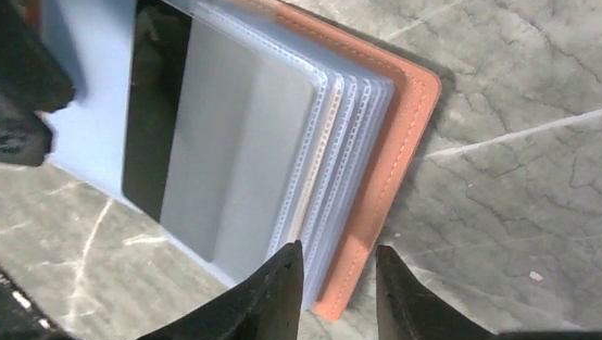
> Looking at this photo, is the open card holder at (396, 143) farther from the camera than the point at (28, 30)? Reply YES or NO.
NO
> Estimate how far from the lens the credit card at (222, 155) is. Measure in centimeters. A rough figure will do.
16
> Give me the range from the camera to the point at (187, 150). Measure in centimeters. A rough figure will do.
17
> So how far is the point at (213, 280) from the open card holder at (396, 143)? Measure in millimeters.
115
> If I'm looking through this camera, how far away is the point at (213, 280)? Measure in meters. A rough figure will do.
0.22
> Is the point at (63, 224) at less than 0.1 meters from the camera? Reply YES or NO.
NO
